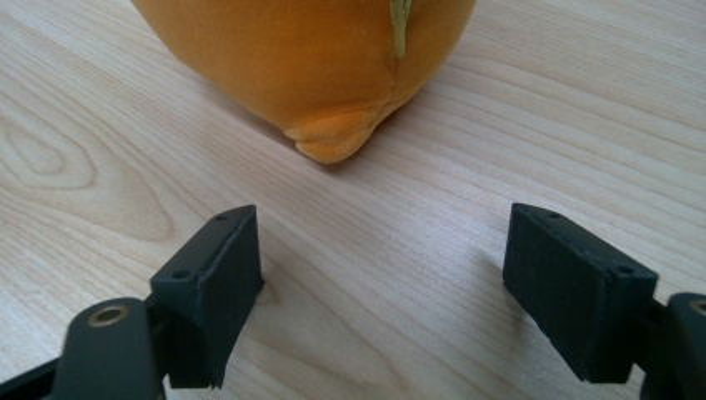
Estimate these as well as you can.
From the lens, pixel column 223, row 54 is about 0.096 m away.
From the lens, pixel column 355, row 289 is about 0.108 m away.
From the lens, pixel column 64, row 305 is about 0.105 m away.
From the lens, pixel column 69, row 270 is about 0.110 m away.
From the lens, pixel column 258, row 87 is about 0.099 m away.
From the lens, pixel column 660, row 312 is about 0.062 m away.
